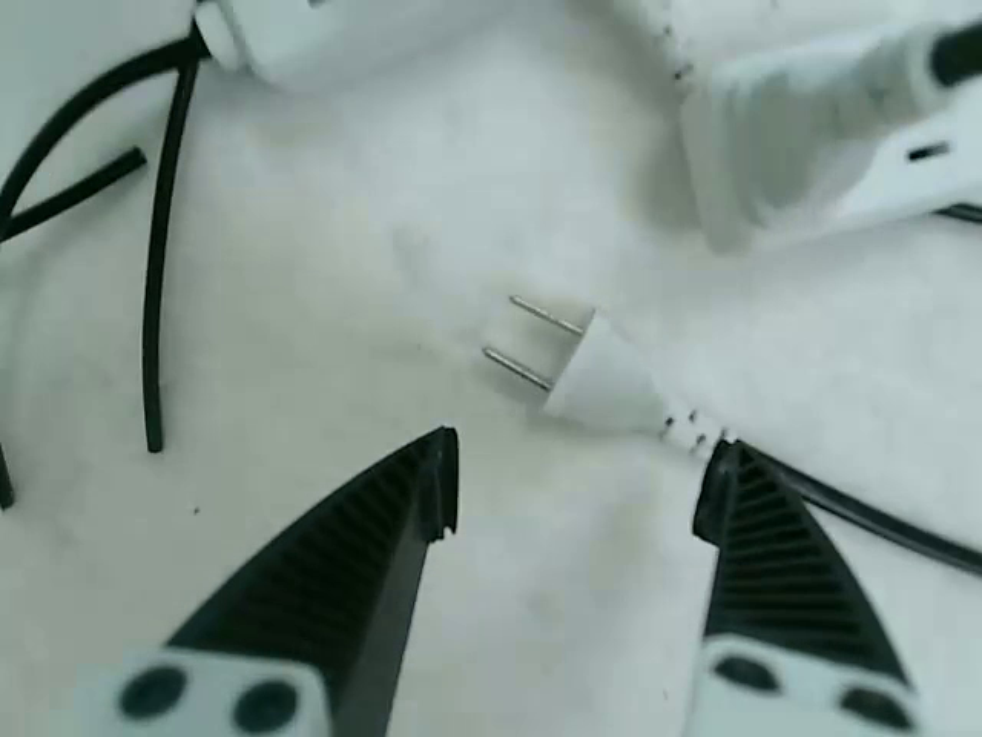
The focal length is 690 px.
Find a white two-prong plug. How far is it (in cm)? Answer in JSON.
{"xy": [605, 390], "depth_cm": 14.8}
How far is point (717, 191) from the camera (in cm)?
12.6
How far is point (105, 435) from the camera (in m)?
0.162
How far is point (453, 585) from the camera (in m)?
0.161
